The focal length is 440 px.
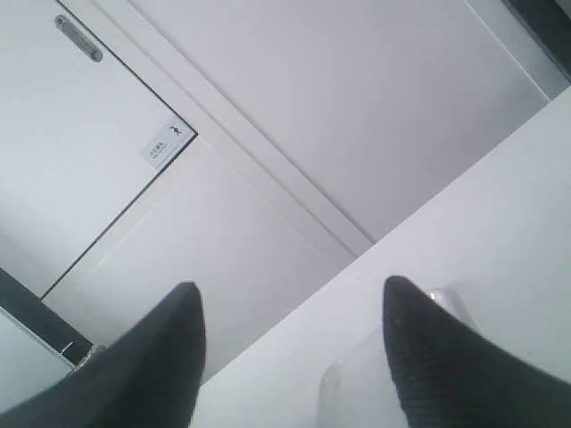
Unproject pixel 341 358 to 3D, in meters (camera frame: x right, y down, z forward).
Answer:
(0.070, 0.201, 0.541)

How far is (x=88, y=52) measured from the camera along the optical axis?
105.7 cm

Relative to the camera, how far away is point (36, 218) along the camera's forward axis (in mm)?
1178

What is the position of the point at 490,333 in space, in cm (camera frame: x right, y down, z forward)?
(18.4, 12.4, 39.7)

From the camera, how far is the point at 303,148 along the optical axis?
1043mm

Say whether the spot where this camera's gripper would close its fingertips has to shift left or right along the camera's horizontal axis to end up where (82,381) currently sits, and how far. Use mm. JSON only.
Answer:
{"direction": "left", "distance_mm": 31}

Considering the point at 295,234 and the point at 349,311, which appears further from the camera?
the point at 295,234

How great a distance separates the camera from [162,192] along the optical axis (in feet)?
3.65

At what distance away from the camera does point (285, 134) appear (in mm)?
1039

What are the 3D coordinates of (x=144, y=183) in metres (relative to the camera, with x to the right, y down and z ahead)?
(-0.359, -0.029, 1.128)

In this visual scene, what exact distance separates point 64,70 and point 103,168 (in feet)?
0.82

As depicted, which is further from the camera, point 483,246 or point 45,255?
point 45,255

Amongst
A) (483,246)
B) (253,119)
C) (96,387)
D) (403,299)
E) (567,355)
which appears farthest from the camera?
(253,119)

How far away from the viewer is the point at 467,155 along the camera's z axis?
1.01 metres

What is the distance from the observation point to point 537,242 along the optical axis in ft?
1.48

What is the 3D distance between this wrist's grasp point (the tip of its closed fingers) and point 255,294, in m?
1.06

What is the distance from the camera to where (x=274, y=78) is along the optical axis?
1011mm

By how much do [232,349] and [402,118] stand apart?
752 millimetres

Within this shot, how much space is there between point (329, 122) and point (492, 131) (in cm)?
36.2

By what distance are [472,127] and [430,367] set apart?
39.83 inches

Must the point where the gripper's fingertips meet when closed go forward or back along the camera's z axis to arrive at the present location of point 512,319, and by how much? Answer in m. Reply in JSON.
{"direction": "forward", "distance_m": 0.271}

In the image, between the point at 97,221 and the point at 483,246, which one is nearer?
the point at 483,246

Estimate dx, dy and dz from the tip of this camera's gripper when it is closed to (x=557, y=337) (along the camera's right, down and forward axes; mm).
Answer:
(212, 79, 223)

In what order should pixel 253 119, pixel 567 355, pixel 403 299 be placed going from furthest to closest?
pixel 253 119 > pixel 567 355 > pixel 403 299

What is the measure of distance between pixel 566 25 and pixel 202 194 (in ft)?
2.92

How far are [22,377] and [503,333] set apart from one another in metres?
1.26

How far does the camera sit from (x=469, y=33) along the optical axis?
0.95 meters
